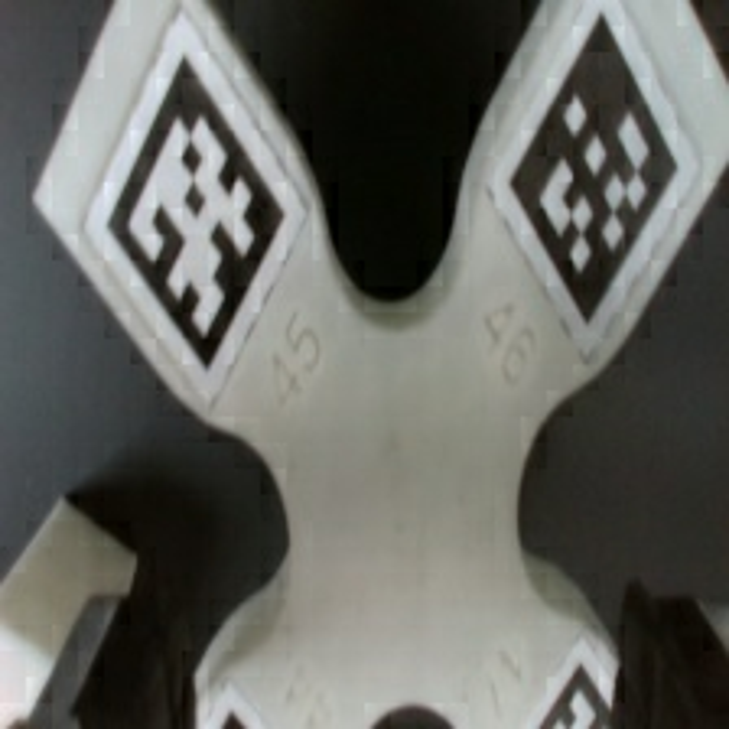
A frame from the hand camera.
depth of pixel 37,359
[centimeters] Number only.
12.2
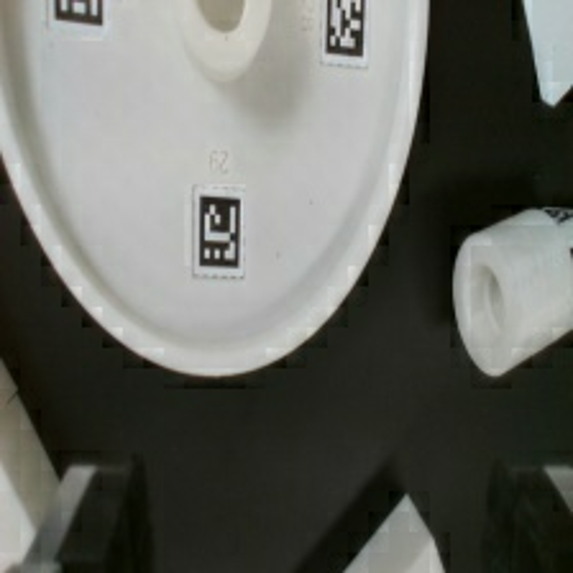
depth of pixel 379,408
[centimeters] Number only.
23.5
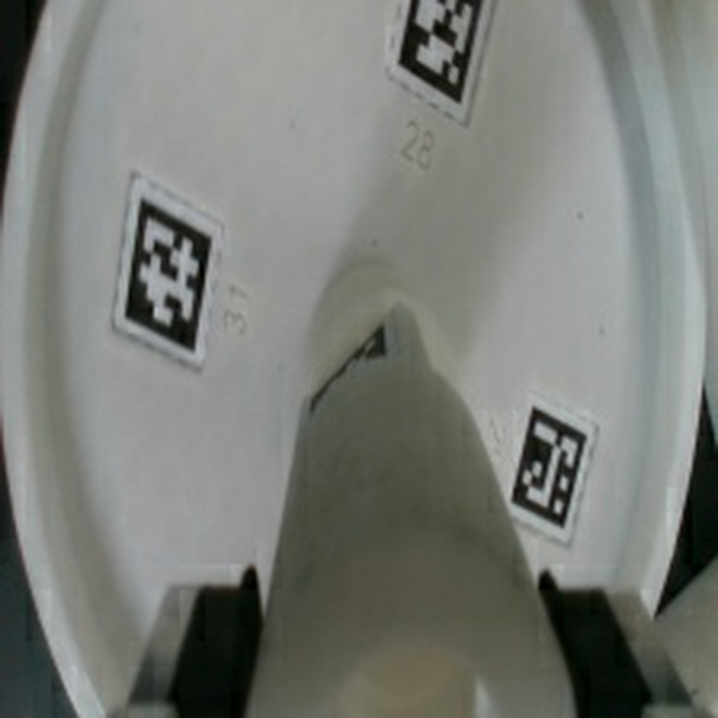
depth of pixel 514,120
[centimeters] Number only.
15.1
